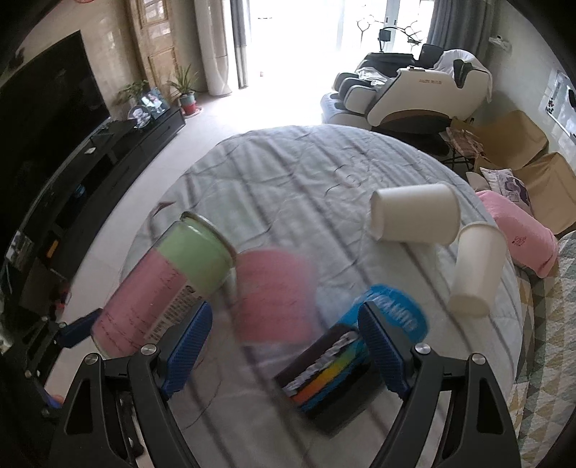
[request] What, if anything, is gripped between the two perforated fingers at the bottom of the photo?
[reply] Nothing is gripped between them, as the fingers are spread wide apart.
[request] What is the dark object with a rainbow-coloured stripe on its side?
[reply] It is a cup lying on its side.
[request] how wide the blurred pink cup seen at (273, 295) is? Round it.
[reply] 6 cm
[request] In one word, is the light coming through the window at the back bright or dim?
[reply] Bright
